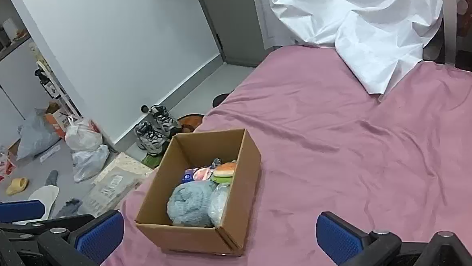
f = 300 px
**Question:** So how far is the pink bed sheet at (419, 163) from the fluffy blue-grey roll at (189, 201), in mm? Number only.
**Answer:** 391

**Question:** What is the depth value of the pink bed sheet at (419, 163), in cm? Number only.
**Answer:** 41.9

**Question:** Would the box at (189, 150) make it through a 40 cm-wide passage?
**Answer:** yes

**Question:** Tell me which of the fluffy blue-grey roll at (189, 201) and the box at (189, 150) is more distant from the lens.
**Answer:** box

